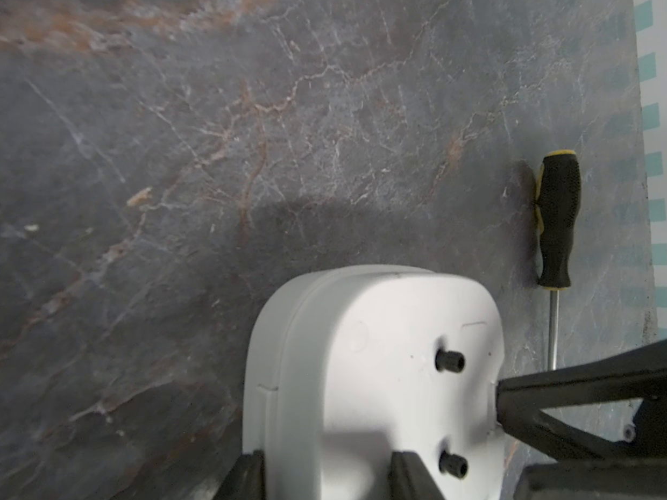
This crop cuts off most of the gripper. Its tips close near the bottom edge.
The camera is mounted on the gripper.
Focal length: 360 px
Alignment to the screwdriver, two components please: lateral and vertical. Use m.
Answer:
In its own frame, the gripper should go toward the screwdriver by 0.146 m right and 0.033 m up.
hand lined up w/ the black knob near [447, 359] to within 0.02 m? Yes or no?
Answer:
no
